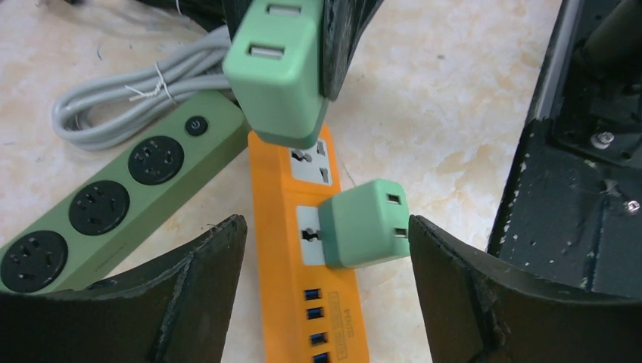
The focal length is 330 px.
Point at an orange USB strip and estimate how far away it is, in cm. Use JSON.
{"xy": [310, 302], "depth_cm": 15.8}
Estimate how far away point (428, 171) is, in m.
0.251
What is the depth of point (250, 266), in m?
0.222
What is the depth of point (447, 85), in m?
0.282
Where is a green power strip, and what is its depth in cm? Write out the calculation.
Location: (88, 234)
Edge pixels: (98, 172), (148, 235)
Apparent size = sqrt((148 - 98)^2 + (235 - 172)^2) = 80 px
Real size ≈ 5.2 cm
Depth = focal length * real size / apparent size = 330 * 5.2 / 80 = 21.4 cm
